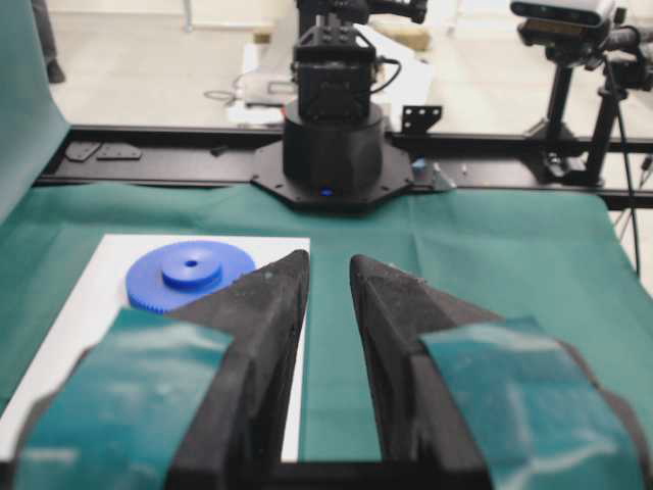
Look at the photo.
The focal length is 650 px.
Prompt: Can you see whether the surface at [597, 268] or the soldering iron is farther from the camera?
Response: not found

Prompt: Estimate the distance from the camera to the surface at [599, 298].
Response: 54.3 centimetres

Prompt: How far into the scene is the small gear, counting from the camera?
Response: 50.6 centimetres

